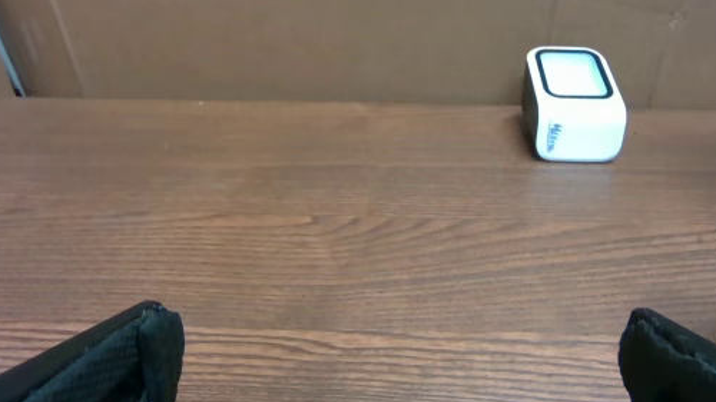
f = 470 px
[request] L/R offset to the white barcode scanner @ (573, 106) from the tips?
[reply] Right: 7.1 in.
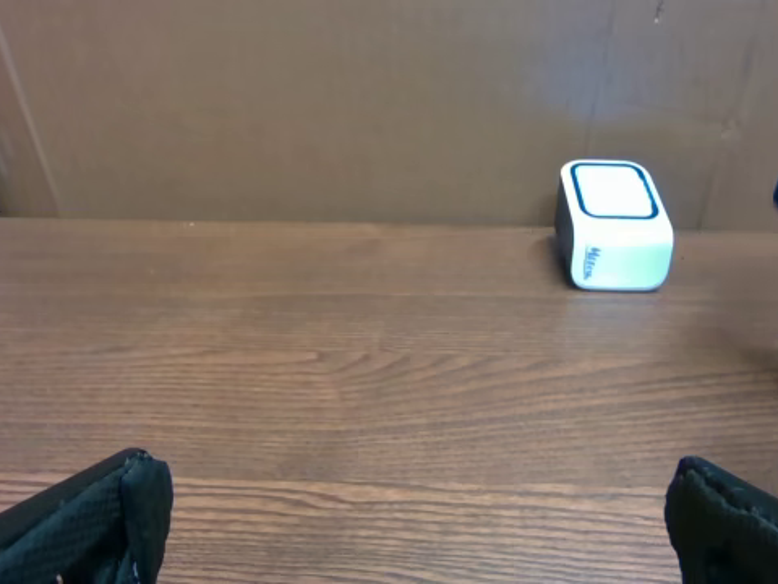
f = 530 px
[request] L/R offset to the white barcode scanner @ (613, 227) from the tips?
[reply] Right: 7.1 in.
